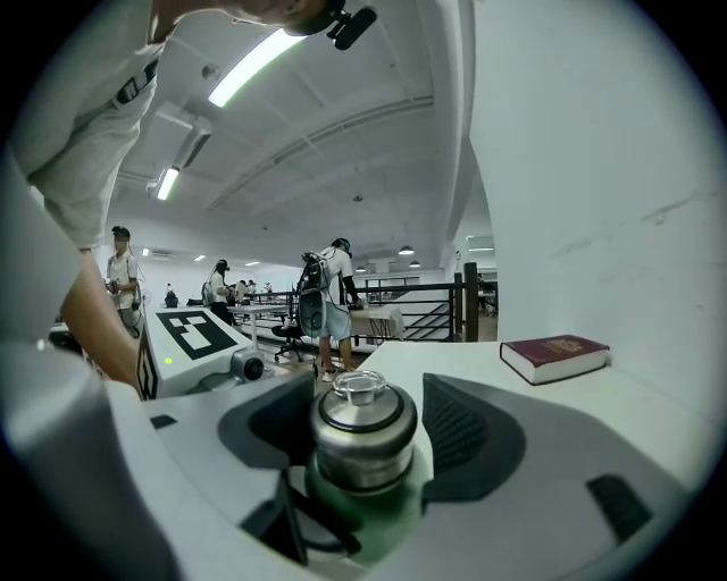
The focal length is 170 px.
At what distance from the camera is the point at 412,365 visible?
40.0 centimetres

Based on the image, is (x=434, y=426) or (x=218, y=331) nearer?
(x=434, y=426)

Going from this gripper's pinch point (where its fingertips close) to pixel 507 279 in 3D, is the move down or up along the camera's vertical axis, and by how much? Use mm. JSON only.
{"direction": "up", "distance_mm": 116}

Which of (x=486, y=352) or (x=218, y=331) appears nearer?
(x=218, y=331)

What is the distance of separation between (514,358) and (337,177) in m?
4.130

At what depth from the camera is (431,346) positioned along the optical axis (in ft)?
1.754

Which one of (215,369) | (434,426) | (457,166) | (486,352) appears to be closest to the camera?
(434,426)

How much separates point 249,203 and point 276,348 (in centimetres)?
369.4

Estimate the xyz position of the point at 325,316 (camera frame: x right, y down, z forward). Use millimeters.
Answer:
(-424, 252, 1676)

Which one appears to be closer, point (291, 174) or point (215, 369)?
point (215, 369)

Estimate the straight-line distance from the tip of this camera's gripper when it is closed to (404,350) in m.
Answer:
0.461

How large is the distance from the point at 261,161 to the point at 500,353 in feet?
13.132

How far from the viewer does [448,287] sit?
7.281 ft

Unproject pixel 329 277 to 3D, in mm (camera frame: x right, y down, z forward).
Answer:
(-392, -140, 1744)

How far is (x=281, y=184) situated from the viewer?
10.589 feet

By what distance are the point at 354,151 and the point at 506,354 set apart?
359.0 centimetres

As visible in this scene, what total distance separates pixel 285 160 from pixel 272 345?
3.547m

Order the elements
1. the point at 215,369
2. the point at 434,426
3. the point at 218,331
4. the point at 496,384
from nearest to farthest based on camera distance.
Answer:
the point at 434,426 < the point at 215,369 < the point at 218,331 < the point at 496,384

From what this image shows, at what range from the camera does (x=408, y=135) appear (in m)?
2.273

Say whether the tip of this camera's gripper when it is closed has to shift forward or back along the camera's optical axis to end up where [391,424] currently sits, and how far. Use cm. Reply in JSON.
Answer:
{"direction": "back", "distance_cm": 4.4}

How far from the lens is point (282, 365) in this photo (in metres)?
2.211

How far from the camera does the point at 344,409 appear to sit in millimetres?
68

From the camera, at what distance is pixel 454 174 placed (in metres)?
1.569

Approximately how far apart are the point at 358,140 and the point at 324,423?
3.494 metres

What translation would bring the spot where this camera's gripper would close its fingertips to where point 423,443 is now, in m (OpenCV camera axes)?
(0.075, 0.134, 0.057)

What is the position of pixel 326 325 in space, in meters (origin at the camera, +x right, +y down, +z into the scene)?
(-0.430, 0.357, 1.740)

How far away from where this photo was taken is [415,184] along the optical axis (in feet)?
11.741
